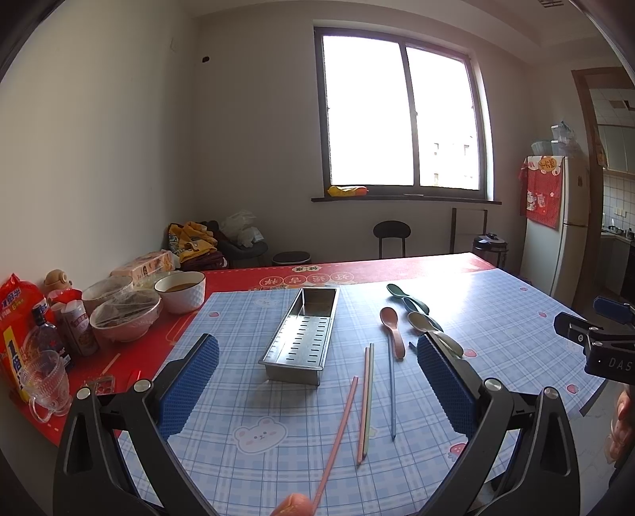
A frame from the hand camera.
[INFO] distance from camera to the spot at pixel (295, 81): 130.4 centimetres
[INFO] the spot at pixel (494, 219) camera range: 162.3 centimetres
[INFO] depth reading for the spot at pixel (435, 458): 18.7 centimetres
